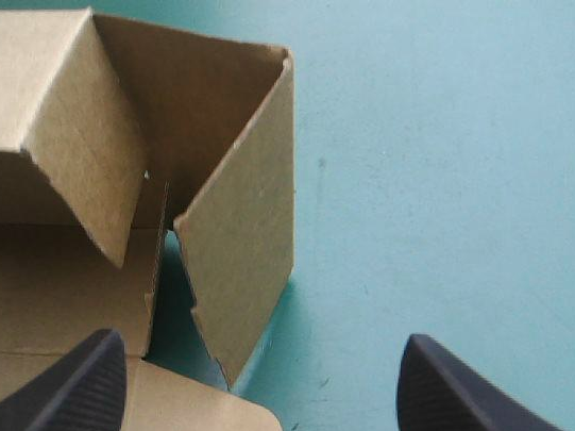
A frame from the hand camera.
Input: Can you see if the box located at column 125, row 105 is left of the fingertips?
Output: Yes
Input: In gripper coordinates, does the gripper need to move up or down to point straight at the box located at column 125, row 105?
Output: Up
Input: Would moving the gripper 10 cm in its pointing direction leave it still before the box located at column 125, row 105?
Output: Yes
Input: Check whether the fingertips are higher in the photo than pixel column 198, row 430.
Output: Yes
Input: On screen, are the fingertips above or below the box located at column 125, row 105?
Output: Below
